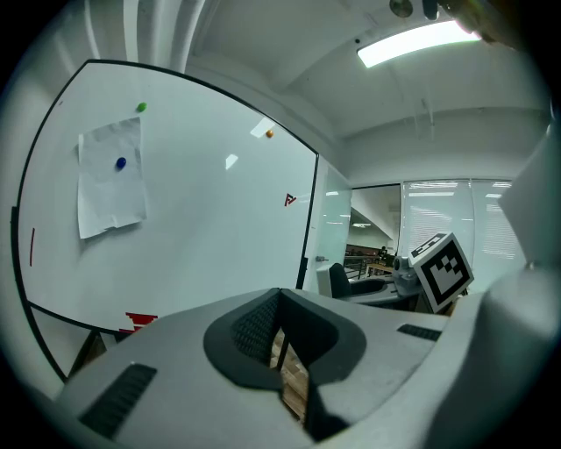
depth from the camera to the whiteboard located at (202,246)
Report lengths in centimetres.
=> 36.5 centimetres.
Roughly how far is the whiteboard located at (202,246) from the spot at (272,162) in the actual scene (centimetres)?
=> Close to 40.4 centimetres.
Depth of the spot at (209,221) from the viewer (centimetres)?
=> 37.8 centimetres or so.
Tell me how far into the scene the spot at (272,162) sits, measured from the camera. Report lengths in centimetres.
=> About 50.6 centimetres from the camera.
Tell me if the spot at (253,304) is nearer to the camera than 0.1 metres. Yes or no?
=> yes
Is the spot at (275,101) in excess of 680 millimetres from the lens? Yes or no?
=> yes
